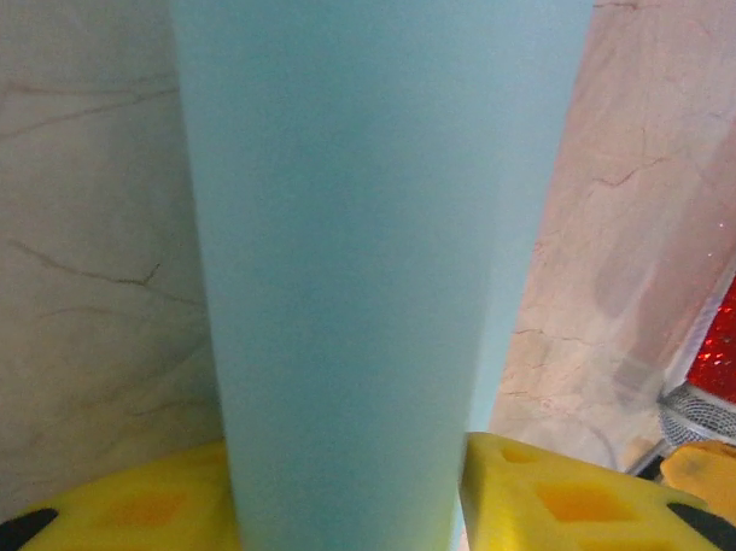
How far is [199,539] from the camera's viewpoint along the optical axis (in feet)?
0.202

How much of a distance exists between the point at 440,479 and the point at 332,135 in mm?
58

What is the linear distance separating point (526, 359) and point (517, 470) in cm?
9.4

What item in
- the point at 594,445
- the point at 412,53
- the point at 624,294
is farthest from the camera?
the point at 594,445

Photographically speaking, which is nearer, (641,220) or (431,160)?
(431,160)

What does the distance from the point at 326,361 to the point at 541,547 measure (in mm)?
35

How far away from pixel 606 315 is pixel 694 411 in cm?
18.3

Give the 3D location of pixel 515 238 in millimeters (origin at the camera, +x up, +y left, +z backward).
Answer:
(10, -38, -124)

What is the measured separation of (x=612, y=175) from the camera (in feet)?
0.487

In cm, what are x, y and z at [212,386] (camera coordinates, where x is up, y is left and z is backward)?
(-1.9, 2.7, -8.0)

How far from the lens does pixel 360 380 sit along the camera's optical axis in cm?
6.5

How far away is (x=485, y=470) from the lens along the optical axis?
78mm

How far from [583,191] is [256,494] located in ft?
0.394

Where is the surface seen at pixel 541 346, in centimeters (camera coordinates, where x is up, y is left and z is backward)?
(-2.5, -6.0, -16.5)

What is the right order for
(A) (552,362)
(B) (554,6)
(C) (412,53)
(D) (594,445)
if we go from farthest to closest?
(D) (594,445) → (A) (552,362) → (B) (554,6) → (C) (412,53)

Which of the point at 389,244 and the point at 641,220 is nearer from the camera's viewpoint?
the point at 389,244

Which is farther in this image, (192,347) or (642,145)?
(642,145)

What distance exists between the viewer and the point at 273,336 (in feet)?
0.210

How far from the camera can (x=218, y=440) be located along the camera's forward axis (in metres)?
0.085

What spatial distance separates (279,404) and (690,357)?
366mm

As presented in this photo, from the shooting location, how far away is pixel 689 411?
12.49 inches

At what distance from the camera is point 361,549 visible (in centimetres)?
7.3

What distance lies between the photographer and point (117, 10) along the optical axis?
2.02 inches
